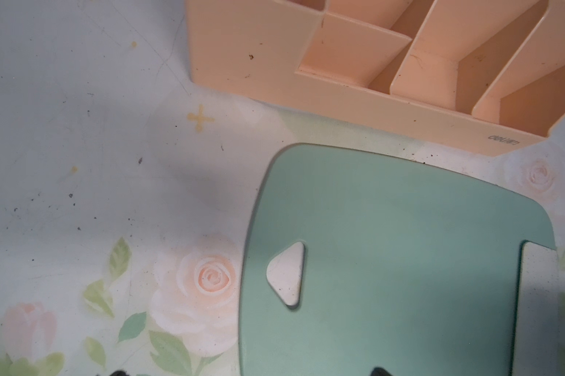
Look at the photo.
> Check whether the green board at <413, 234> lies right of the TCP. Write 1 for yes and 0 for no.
1
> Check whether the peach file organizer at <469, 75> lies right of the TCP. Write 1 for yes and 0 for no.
1
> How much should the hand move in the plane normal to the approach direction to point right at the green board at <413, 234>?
Right by 163 mm, then down by 33 mm.
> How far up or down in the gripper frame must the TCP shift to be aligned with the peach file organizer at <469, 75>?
Up by 101 mm.
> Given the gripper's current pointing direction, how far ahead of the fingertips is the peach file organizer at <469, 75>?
About 192 mm.
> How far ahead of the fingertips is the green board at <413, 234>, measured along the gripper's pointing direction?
About 154 mm.
